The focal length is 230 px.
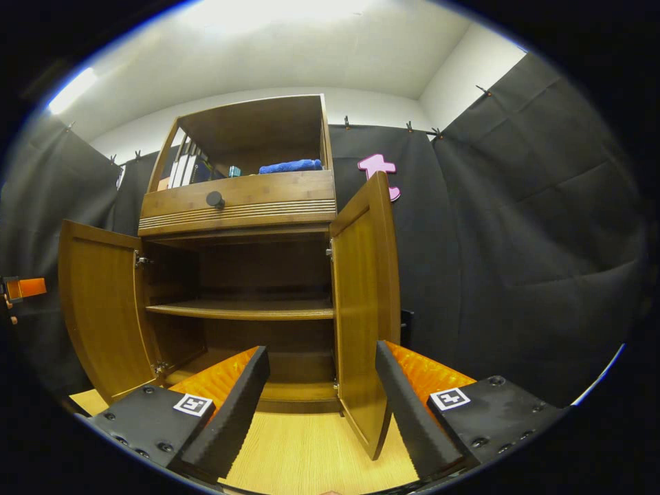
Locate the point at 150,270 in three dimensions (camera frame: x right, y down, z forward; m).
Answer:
(-0.530, 0.074, 0.486)

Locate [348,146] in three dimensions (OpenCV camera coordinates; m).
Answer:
(0.109, -0.615, 1.068)

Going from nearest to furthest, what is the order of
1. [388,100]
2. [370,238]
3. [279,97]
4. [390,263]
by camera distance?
[390,263] < [370,238] < [279,97] < [388,100]

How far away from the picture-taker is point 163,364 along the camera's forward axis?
425 mm

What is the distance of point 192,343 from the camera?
2.063 feet

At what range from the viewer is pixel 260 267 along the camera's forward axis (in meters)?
0.832

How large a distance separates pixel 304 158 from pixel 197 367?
108.3 cm

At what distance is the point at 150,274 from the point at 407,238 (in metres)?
1.036

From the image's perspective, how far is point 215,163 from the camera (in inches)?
36.23

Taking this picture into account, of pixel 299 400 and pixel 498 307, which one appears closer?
pixel 299 400

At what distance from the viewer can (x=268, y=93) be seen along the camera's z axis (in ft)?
5.630

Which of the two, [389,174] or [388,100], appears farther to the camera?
[388,100]

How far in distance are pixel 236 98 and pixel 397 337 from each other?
2563 millimetres

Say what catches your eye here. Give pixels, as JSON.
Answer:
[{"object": "pale wood floor", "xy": [300, 454]}]

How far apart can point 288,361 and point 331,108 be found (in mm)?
2373

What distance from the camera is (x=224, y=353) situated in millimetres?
729

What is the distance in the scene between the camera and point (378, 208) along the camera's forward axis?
23.6 centimetres

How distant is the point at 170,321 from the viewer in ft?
1.771
